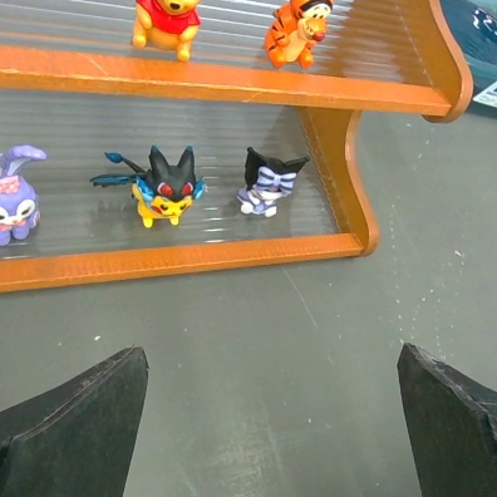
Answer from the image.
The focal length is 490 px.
The approach-axis offset between the TCP and the black-and-yellow toy is 18.1 cm.
Straight-line range from the fingertips to the purple bunny: 21.8 cm.
